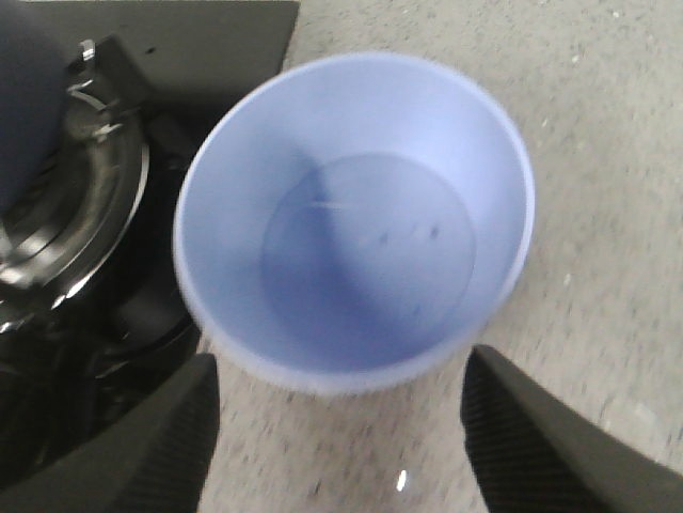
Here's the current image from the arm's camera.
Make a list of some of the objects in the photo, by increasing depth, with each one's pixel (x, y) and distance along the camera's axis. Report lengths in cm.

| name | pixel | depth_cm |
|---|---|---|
| blue plastic bowl | [349, 224] | 28.0 |
| black stove | [94, 317] | 29.7 |
| metal pot lid | [78, 211] | 31.4 |

